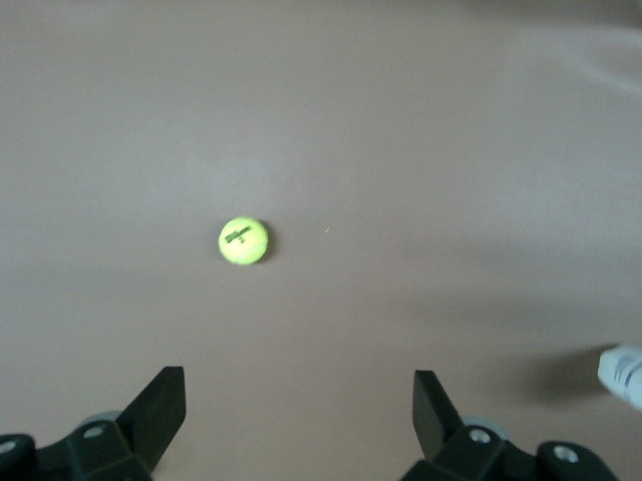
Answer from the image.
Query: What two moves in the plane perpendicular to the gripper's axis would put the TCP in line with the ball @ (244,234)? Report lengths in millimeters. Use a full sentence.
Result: The alignment correction needed for the ball @ (244,234) in the gripper's frame is 102 millimeters left and 43 millimeters up.
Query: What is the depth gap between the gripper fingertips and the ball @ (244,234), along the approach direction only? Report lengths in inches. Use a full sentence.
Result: Ignoring sideways offset, the ball @ (244,234) is ahead of the fingertips along the tool axis by 15.1 inches.
